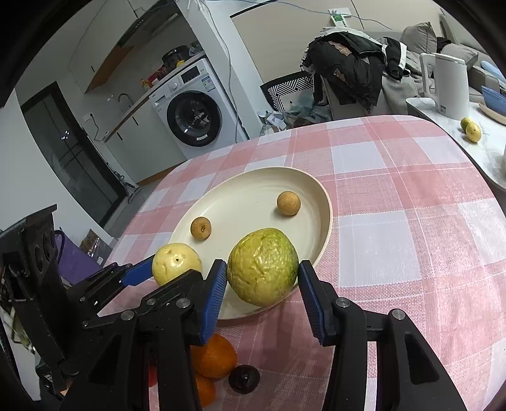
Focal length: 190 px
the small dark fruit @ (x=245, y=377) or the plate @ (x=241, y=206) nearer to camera It looks like the small dark fruit is nearer.
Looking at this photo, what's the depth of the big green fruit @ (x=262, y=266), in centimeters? I'd estimate 10.2 cm.
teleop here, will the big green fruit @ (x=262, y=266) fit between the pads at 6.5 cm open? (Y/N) Y.
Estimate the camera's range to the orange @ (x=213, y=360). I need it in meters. Depth: 0.104 m.
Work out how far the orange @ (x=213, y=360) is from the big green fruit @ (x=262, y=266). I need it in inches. About 3.1 in.
